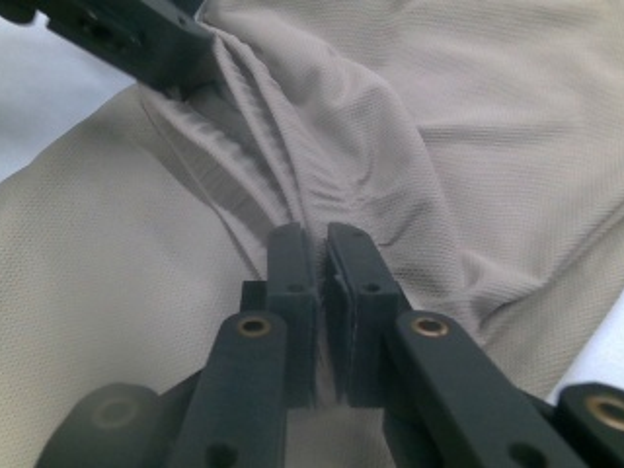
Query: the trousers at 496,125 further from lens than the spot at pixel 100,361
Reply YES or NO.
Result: YES
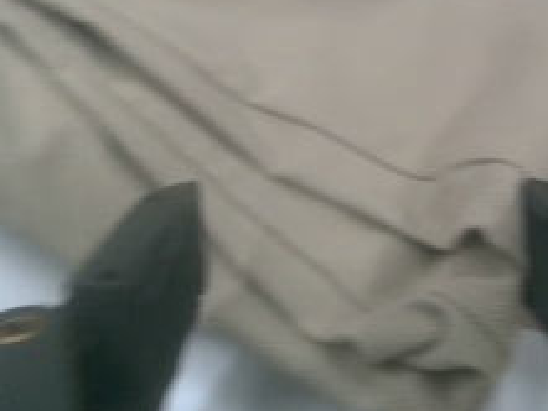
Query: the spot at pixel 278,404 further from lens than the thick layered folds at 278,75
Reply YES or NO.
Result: NO
